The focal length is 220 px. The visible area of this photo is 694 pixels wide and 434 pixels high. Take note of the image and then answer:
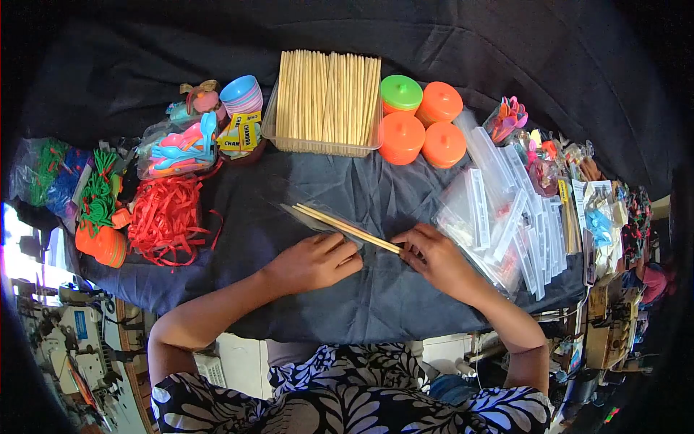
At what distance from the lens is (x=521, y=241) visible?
34.5 cm

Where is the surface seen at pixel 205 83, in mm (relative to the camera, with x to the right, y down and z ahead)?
(-265, -254, 299)

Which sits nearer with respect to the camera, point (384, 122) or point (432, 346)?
point (384, 122)

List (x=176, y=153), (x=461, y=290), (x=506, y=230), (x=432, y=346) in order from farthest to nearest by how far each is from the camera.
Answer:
(x=432, y=346) > (x=506, y=230) > (x=176, y=153) > (x=461, y=290)

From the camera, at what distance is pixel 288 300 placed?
1.019 ft

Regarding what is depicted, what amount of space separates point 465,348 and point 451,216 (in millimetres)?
1052

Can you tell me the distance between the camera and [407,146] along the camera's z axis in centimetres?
35.7

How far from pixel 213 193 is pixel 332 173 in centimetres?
22.0

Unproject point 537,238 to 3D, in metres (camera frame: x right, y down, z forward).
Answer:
(0.405, 0.041, 0.343)

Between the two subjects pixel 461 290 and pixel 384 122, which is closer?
pixel 461 290

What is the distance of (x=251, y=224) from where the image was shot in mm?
336

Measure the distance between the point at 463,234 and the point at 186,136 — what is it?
0.54m

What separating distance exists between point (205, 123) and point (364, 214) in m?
0.34

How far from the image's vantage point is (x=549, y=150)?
1.330 ft

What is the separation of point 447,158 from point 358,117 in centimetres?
17.7

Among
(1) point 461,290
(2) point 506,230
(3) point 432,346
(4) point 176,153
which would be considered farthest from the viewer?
(3) point 432,346

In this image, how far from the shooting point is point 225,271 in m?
0.32

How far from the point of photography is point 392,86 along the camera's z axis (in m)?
0.34

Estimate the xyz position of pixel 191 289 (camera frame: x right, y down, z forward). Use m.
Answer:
(-0.257, 0.117, 0.293)

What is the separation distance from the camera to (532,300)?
32.3 centimetres

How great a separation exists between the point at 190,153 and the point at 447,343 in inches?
50.94

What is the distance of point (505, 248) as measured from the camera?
1.103 ft

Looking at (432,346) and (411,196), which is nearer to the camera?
(411,196)
